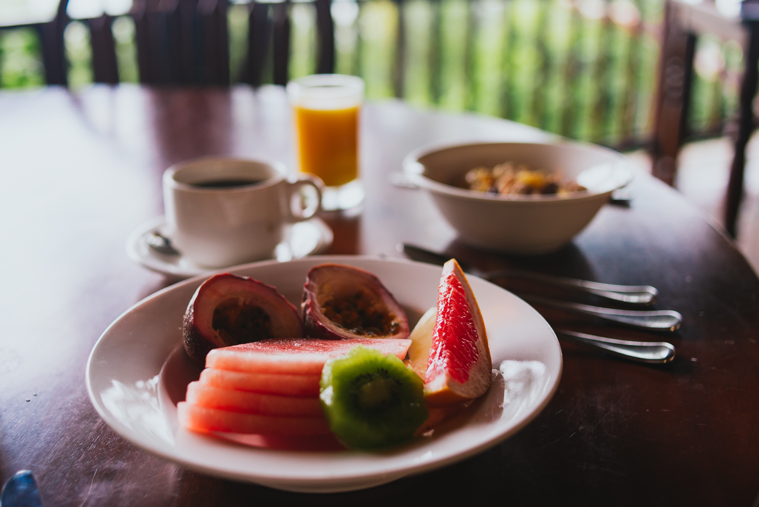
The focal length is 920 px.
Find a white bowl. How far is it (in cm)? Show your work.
Pixel: (519, 210)
Opposite edges: (408, 176), (624, 185)
Span in the image = sqrt((624 - 408)^2 + (185 - 176)^2) = 216 px
Real span: about 15.1 cm
Distance from the camera = focal length * real span / span in the image = 920 * 15.1 / 216 = 64.3 cm
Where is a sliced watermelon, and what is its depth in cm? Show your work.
Pixel: (295, 354)
Opposite edges: (205, 362), (411, 343)
Span in the image = sqrt((411 - 205)^2 + (362 - 343)^2) = 207 px
Real span: about 9.9 cm
Distance from the camera = focal length * real span / span in the image = 920 * 9.9 / 207 = 44.0 cm
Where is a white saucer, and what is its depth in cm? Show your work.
Pixel: (187, 268)
Opposite edges: (126, 253), (332, 240)
Span in the image = sqrt((332 - 126)^2 + (253 - 240)^2) = 206 px
Real span: about 14.4 cm
Distance from the camera = focal length * real span / span in the image = 920 * 14.4 / 206 = 64.3 cm
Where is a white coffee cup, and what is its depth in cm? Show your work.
Pixel: (233, 209)
Opposite edges: (166, 215), (319, 200)
Span in the image = sqrt((319 - 166)^2 + (215 - 200)^2) = 154 px
Real span: about 10.5 cm
Distance from the camera = focal length * real span / span in the image = 920 * 10.5 / 154 = 62.7 cm
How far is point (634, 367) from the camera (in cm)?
51.3
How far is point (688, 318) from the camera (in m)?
0.56
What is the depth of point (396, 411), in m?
0.42
